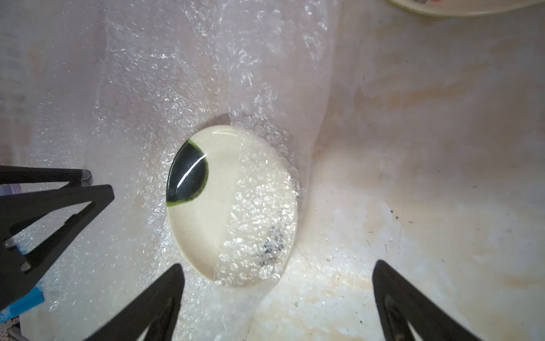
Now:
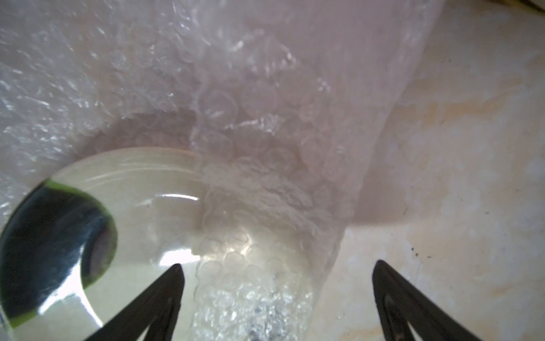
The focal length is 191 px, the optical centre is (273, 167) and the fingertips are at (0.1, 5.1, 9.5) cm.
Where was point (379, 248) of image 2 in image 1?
[360, 205]
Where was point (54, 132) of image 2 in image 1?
[192, 123]
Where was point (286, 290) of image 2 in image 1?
[284, 214]
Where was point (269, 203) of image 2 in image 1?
[271, 153]
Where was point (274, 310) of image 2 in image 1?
[277, 229]
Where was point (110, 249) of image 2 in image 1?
[205, 180]
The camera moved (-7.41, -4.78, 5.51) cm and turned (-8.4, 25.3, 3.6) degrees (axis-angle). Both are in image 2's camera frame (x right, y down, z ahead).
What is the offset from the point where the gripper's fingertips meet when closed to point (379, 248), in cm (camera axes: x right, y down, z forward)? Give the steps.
Same point in image 1: (360, 205)
Lens distortion: small
Without the rotation = (360, 205) rotated by (8.4, -25.3, -3.6) degrees = (271, 172)
Shift in x = 271 - 379 = -108 px
Pixels from centre = 271 - 273 = -2 px
Depth = (focal length * move right - pixels from centre * move ahead) / shift = (191 * (-7.41) - (-2) * 5.51) / (-108) = (-1415.31 - (-11.02)) / (-108) = -1404.29 / (-108) = 13.0 cm
Right of the camera: about 7.2 cm
Down from the camera: about 5.2 cm
From the fingertips = (right, down, depth) - fingertips = (7.2, 5.2, 13.0) - (0.1, 5.1, 9.5) = (7.1, 0.1, 3.5) cm
Between the fingers? no
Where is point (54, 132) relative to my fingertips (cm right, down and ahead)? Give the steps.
Same point in image 1: (192, 123)
Lens distortion: small, but non-square pixels can throw off triangulation
Depth: about 9.4 cm
Right of the camera: about -10.9 cm
Down from the camera: about -1.6 cm
From the fingertips = (right, down, depth) - fingertips = (-10.9, -1.6, 9.4) - (0.1, 5.1, 9.5) = (-11.0, -6.7, -0.1) cm
Between the fingers? no
